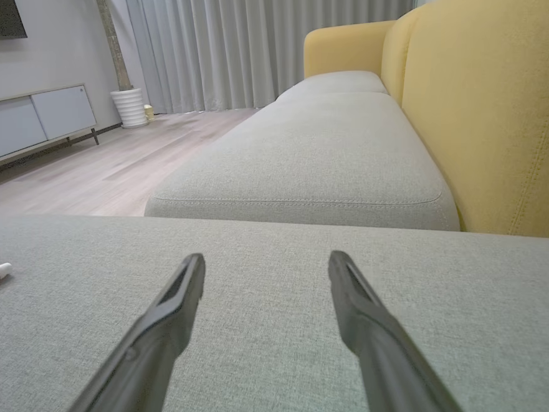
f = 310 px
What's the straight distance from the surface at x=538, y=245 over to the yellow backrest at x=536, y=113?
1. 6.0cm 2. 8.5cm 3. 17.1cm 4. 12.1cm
3. 17.1cm
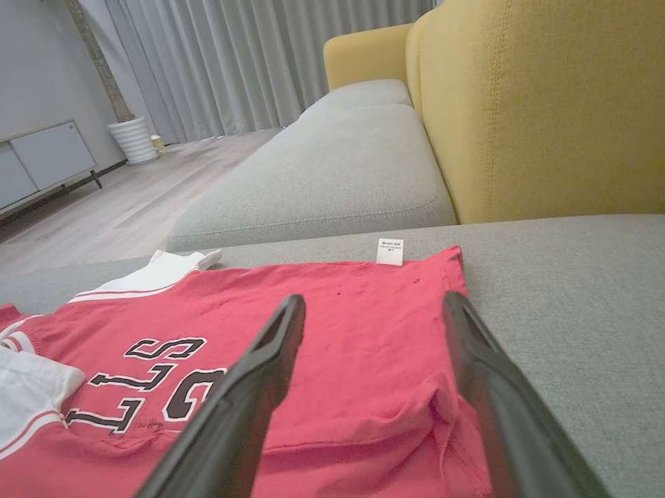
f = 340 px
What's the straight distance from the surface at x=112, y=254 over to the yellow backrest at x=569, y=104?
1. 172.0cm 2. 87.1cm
1. 172.0cm
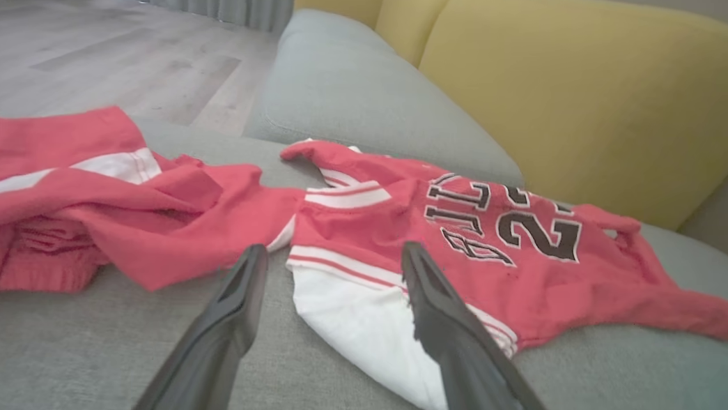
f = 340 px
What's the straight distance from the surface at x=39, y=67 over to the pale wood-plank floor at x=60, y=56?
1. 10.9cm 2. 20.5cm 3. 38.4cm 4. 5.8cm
2. 20.5cm
